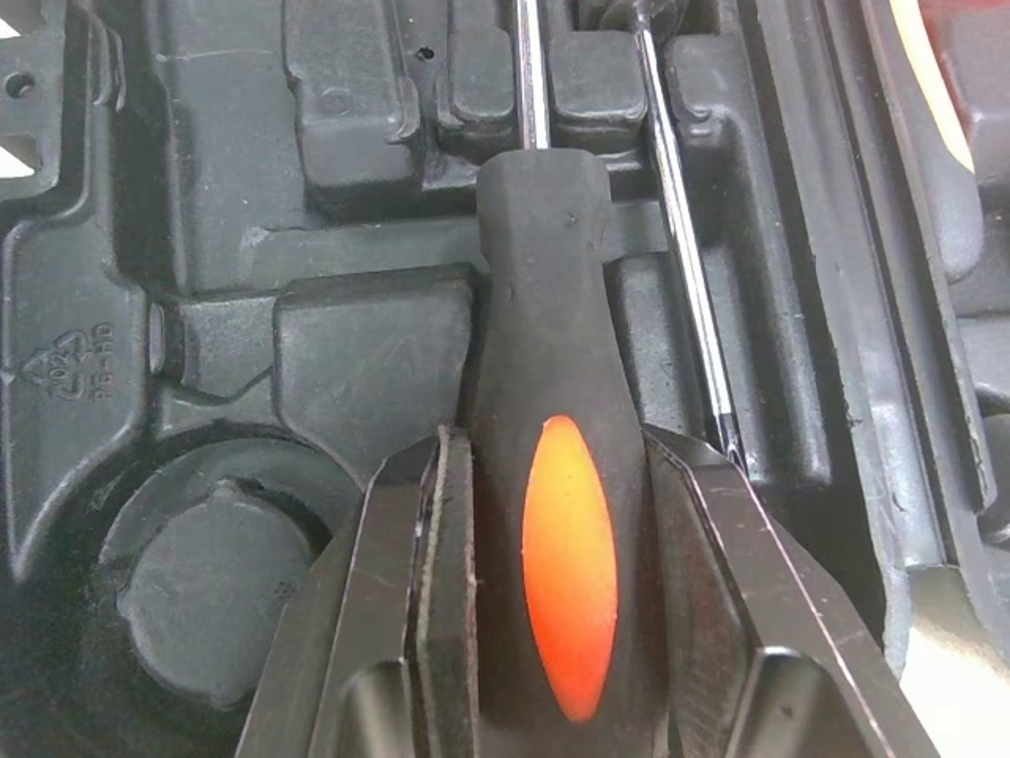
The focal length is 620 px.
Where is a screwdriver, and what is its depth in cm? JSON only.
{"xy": [568, 528], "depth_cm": 7.4}
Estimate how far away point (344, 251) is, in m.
0.129
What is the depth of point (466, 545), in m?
0.071
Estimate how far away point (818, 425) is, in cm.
10.4
